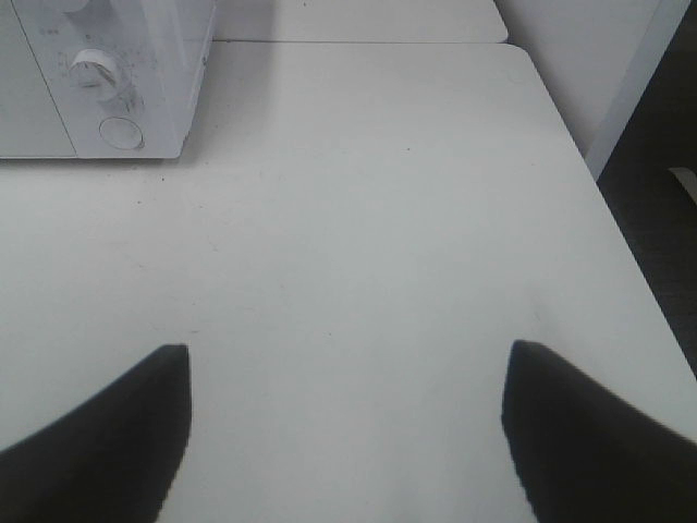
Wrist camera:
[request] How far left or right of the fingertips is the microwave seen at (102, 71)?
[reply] left: 7.2 in
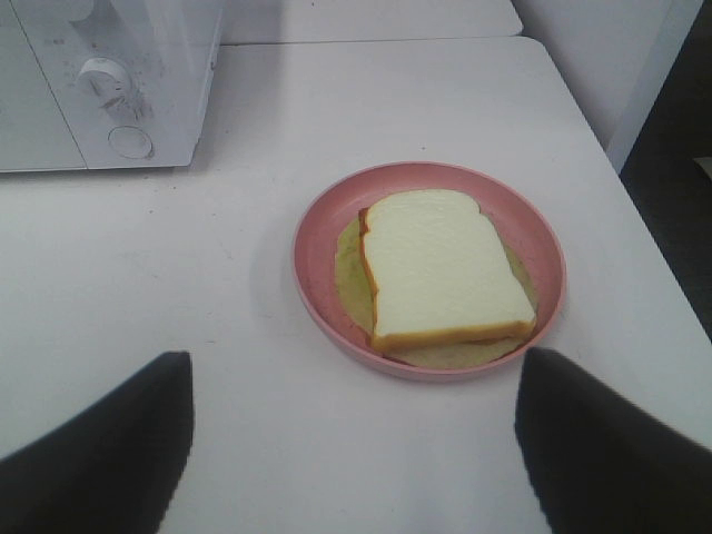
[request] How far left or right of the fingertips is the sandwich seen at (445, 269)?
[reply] right: 2.7 in
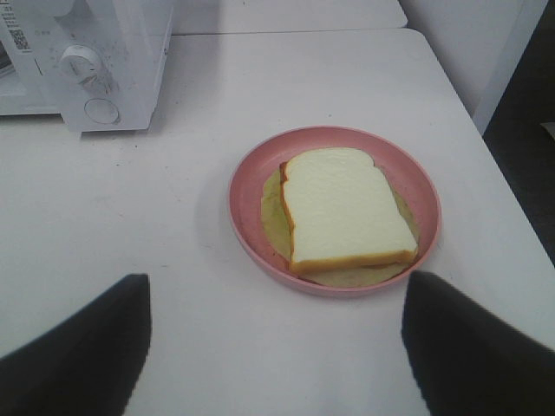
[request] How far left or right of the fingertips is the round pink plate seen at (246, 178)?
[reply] left: 1.0 in
